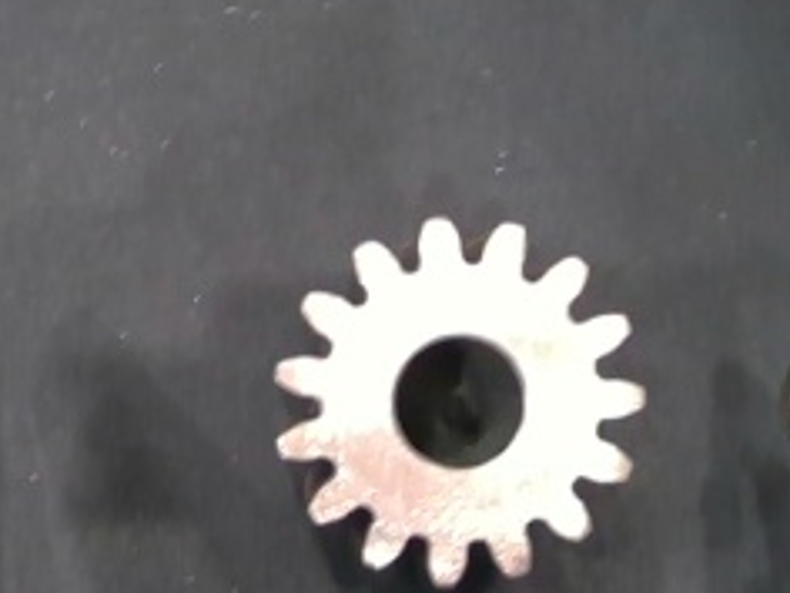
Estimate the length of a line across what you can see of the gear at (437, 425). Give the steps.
Physical size ≈ 3.9 cm
Endpoints: (353, 510), (587, 276)
Apparent size = √((587 - 353)² + (510 - 276)²) = 331 px
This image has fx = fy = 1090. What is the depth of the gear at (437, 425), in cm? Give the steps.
Depth = focal length · physical size / apparent size = 1090 · 3.9 / 331 = 12.8 cm
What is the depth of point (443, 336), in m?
0.128
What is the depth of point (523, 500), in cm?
12.7
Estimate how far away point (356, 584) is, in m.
0.152
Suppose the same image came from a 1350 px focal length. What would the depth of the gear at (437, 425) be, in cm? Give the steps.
Depth = focal length · physical size / apparent size = 1350 · 3.9 / 331 = 15.9 cm
